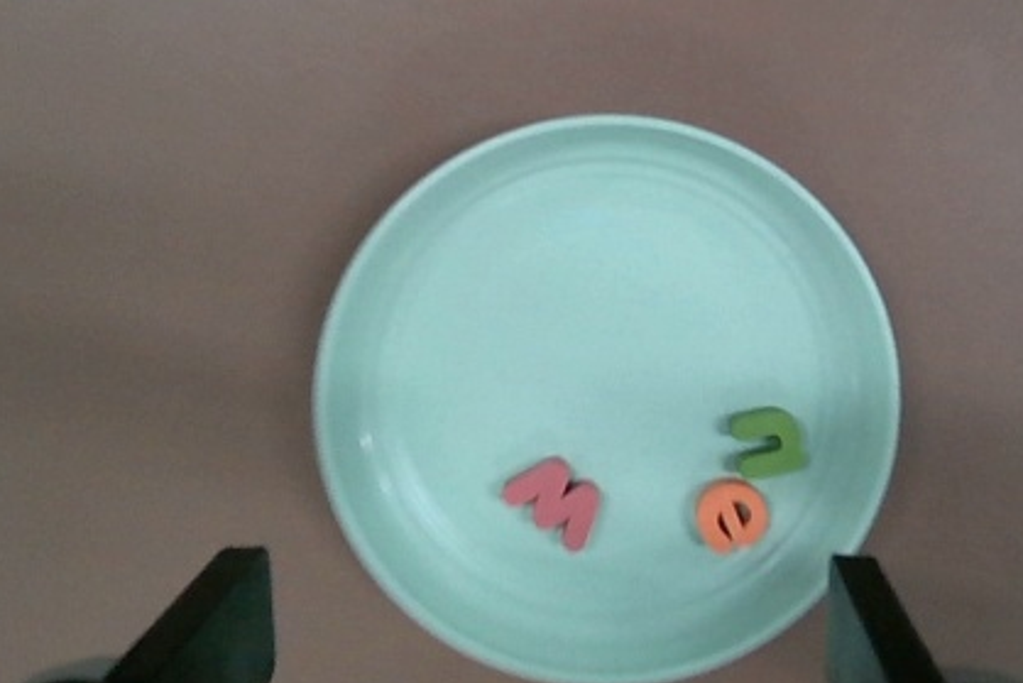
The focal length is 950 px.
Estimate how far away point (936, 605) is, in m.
0.358
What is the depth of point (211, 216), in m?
0.336
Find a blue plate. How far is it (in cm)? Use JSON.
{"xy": [600, 287], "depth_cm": 33.6}
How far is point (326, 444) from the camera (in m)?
0.318
